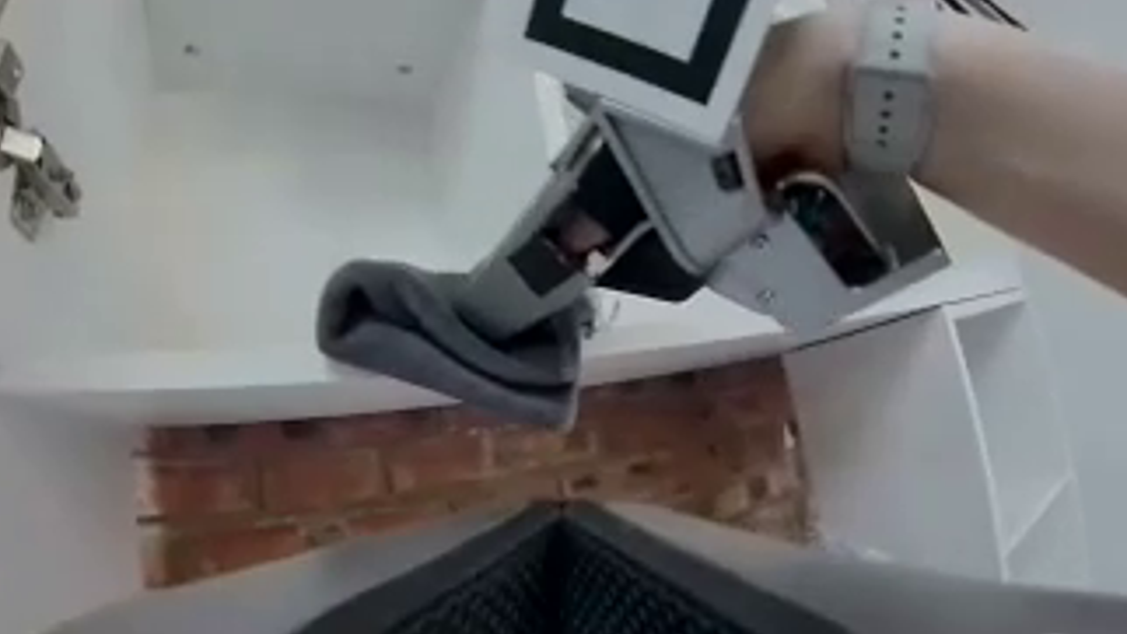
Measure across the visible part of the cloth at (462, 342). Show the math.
Physical size ≈ 11.0 cm
Endpoints: (318, 304), (579, 373)
Size in the image = √((579 - 318)² + (373 - 304)²) = 270 px
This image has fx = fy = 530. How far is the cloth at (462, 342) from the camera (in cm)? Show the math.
Depth = focal length · physical size / size in the image = 530 · 11.0 / 270 = 21.6 cm
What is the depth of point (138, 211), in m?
0.357
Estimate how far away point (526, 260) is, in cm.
18.4
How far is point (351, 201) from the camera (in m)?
0.482
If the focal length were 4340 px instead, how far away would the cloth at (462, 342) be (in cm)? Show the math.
Depth = focal length · physical size / size in the image = 4340 · 11.0 / 270 = 176.8 cm
